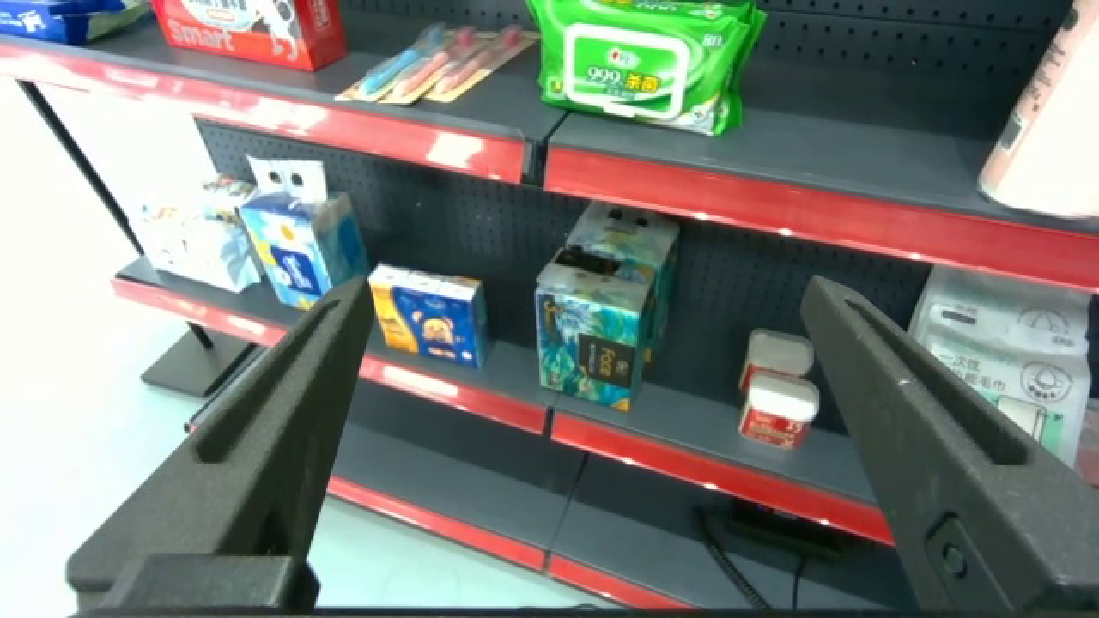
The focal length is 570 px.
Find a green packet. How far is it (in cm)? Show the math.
Pixel: (643, 57)
Opposite edges: (543, 67), (740, 67)
Size in the image = 740 - 543 = 197 px
Physical size: about 18.0 cm
Distance from the camera = focal length * physical size / size in the image = 570 * 18.0 / 197 = 52.1 cm
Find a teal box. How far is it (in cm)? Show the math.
Pixel: (306, 241)
Opposite edges: (262, 261), (355, 220)
Size in the image = sqrt((355 - 262)^2 + (261 - 220)^2) = 102 px
Physical size: about 15.4 cm
Distance from the camera = focal length * physical size / size in the image = 570 * 15.4 / 102 = 86.1 cm
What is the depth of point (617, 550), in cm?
99.4
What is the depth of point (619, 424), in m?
0.76
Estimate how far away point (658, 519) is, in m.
1.03
